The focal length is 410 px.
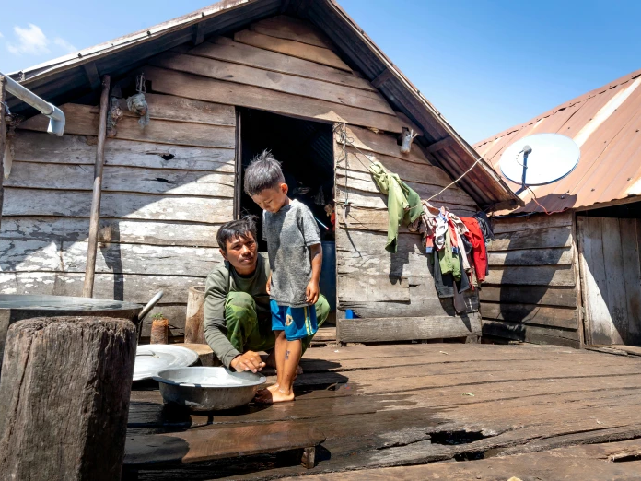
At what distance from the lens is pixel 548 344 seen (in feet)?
23.3

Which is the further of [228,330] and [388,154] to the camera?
[388,154]

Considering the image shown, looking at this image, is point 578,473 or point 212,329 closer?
point 578,473

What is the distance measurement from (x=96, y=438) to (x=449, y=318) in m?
5.41

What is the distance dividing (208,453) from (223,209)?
3.49 meters

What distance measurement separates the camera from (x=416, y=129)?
6314 millimetres

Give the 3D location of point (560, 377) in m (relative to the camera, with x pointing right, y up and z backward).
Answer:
(2.18, -1.24, -3.79)

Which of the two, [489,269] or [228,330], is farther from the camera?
[489,269]

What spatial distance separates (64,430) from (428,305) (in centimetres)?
521

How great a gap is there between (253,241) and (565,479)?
7.00 ft

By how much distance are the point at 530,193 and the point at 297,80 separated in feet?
16.0

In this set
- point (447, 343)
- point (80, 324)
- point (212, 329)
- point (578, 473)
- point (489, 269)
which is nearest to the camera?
point (80, 324)

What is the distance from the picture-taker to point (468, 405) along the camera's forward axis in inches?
110

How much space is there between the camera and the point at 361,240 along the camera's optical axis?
5.60 meters

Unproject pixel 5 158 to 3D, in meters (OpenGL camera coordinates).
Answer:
(-3.11, 0.82, -3.98)

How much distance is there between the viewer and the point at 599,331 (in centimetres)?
669

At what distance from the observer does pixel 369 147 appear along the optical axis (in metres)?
5.96

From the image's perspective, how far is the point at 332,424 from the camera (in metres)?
2.29

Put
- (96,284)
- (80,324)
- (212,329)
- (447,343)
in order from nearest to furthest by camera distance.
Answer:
1. (80,324)
2. (212,329)
3. (96,284)
4. (447,343)

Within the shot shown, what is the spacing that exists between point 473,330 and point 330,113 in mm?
3801

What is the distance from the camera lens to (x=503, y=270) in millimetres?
8104

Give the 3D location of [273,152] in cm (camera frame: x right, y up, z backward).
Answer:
(-101, 186, -866)

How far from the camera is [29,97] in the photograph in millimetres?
1817
